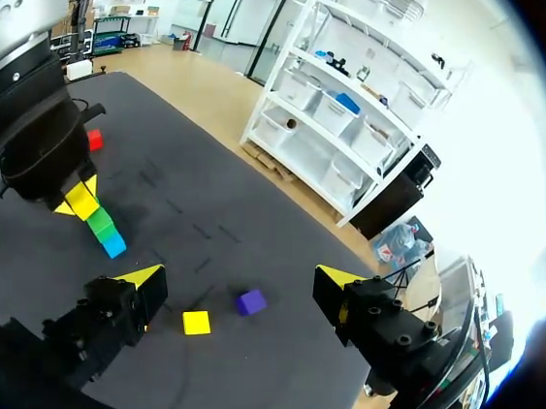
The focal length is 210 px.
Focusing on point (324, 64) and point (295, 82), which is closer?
point (324, 64)

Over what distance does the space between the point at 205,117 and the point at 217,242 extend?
5.973 ft

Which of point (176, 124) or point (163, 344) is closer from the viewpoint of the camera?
point (163, 344)

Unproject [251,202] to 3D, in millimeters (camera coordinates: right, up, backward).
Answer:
(-43, 5, -414)

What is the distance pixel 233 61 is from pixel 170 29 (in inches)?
73.18

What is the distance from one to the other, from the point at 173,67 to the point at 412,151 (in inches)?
122.51

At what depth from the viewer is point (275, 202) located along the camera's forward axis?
0.447 m

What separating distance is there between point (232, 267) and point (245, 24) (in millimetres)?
3841

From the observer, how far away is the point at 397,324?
52 millimetres

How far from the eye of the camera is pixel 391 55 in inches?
44.59

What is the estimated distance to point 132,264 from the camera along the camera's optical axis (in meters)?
0.234

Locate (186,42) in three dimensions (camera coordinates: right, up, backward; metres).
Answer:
(-1.551, 3.149, -2.761)

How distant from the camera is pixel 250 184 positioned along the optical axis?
443mm

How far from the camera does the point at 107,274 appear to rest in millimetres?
204

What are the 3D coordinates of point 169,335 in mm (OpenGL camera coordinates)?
(-129, -177, -204)

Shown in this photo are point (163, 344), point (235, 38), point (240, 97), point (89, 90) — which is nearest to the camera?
point (163, 344)

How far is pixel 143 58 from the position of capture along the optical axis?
83.17 inches

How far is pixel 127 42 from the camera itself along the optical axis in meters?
2.025

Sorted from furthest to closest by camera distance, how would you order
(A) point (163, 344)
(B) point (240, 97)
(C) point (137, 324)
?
(B) point (240, 97) → (A) point (163, 344) → (C) point (137, 324)

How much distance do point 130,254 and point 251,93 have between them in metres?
2.957

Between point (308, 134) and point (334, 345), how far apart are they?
6.421 feet

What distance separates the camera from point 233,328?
0.253 meters

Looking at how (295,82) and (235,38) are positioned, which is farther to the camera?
(235,38)
